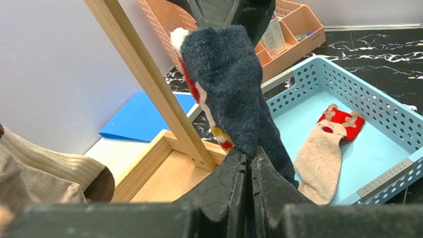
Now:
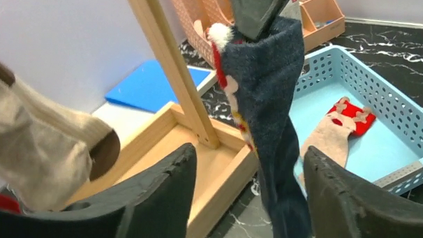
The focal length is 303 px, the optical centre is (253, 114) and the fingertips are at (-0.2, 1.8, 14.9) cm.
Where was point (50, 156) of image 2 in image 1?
[43, 201]
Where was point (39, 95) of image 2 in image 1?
[28, 143]
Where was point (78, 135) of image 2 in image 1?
[71, 176]
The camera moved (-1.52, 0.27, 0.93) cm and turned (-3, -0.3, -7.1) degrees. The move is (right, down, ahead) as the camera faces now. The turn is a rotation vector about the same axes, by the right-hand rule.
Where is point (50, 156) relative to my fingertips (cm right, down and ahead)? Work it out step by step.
Match in image 1: (43, 201)
Lens distortion: small
Without the rotation = (43, 201) rotated by (3, 0.3, 7.1) degrees = (40, 158)
Disparity in x = 40 - 50 = -10 px
Pixels from centre = 40 - 253 = -213 px
Depth = (focal length · move right - pixels from centre · move ahead) / disparity = (303 · (-1.52) - (-213) · 0.93) / (-10) = (-460.56 - (-198.09)) / (-10) = -262.47 / (-10) = 26.2 cm
Right of the camera ≈ -17.8 cm
Down from the camera ≈ 3.8 cm
From the fingertips = (right, down, depth) - fingertips = (-17.8, 3.8, 26.2) - (-0.2, 1.8, 14.9) = (-17.6, 2.0, 11.3) cm
Between the fingers? no
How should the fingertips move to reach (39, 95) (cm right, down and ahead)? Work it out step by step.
Match in image 1: (28, 143)
Lens distortion: small
Without the rotation = (28, 143) rotated by (3, 0.3, 7.1) degrees = (30, 99)
Disparity in x = 30 - 39 = -9 px, too small to triangulate
Depth by eye ≈ 28.9 cm
Right of the camera ≈ -20.7 cm
Down from the camera ≈ -1.7 cm
From the fingertips = (right, down, depth) - fingertips = (-20.7, -1.7, 28.9) - (-0.2, 1.8, 14.9) = (-20.5, -3.5, 14.0) cm
Between the fingers? no
